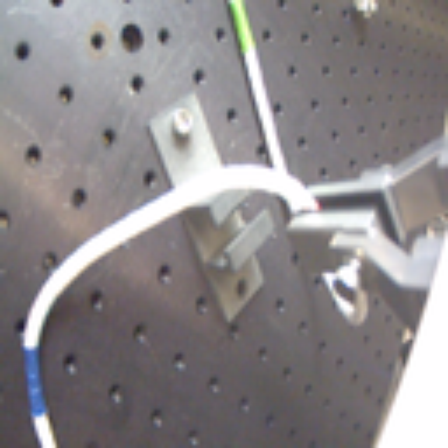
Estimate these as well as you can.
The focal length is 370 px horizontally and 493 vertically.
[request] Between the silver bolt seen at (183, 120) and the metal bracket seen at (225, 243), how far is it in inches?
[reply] 2.0 inches
